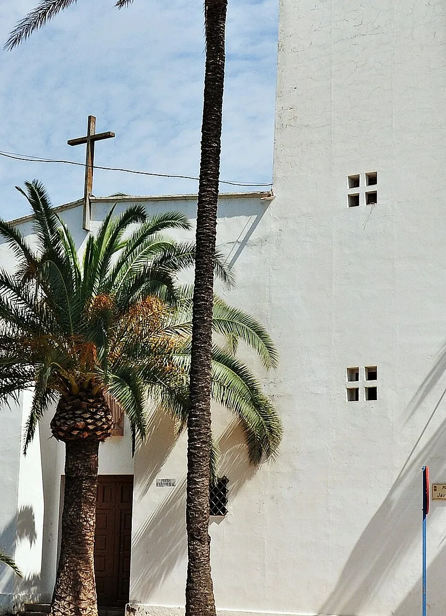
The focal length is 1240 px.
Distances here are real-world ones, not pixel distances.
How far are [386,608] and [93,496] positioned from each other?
5.63m

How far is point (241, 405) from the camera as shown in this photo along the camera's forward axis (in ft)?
79.0

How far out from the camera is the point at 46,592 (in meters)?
28.5

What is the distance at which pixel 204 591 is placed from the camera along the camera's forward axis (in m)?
18.8

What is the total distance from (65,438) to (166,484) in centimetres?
406

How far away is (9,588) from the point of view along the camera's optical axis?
2777cm

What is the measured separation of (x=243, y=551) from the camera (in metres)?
24.8

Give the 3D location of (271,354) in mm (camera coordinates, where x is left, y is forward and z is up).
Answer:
(-964, 24923, -891)

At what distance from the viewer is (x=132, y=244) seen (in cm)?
2303

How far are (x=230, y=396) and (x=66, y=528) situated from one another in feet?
13.4

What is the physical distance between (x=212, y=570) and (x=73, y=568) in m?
2.86

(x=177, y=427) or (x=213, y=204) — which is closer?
(x=213, y=204)

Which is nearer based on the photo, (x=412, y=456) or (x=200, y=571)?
(x=200, y=571)

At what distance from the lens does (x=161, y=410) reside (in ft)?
83.6

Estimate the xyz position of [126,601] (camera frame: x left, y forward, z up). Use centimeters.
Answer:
(211, 2769, -629)

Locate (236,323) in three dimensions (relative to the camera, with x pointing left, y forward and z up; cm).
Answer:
(-25, 2472, -28)

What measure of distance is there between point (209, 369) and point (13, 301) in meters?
6.17

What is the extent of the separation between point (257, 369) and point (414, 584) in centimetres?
511

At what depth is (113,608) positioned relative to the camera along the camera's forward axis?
2794 cm

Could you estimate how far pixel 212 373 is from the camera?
23022mm

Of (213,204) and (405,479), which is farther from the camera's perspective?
(405,479)
